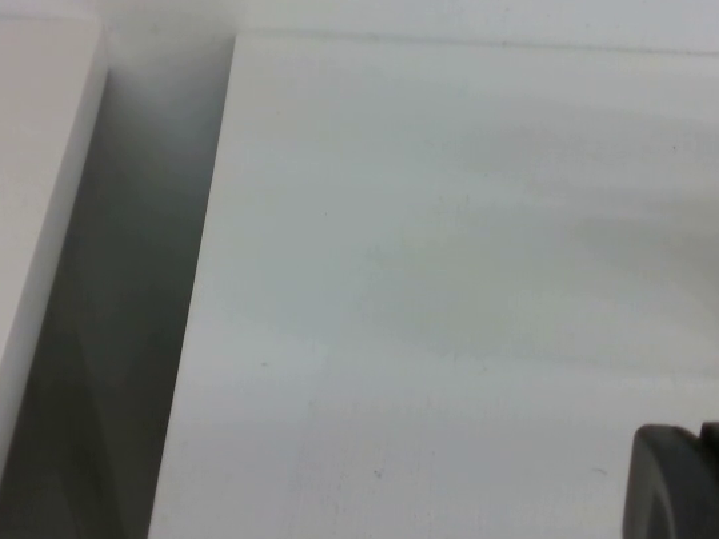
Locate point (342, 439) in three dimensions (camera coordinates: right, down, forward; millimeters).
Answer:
(-7, 66, 309)

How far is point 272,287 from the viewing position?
0.373 m

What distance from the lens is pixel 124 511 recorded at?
0.958 m

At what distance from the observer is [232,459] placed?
0.982ft

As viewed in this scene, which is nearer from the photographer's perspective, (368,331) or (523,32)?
(368,331)

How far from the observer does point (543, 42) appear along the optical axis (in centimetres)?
59.2

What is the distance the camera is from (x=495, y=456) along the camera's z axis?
1.007 feet

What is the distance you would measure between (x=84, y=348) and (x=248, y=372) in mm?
508

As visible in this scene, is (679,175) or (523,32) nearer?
(679,175)

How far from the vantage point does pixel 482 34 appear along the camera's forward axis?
587 mm

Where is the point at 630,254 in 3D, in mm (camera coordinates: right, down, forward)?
(138, -8, 409)

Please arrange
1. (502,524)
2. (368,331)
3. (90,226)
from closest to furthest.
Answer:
(502,524) < (368,331) < (90,226)

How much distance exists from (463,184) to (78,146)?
0.230 meters

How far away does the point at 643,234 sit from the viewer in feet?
1.389

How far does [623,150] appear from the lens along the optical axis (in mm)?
488

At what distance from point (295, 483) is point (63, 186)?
0.809ft

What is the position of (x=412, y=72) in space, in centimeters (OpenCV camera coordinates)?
(3.6, -13.3, 54.7)

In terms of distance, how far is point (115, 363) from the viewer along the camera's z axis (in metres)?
0.803

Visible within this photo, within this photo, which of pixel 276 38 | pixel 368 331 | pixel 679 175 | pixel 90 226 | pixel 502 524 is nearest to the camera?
pixel 502 524

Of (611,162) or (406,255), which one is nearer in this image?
(406,255)

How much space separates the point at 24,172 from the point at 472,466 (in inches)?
11.55

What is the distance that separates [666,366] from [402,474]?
0.132 metres

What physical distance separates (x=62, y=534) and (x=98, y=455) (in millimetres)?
165
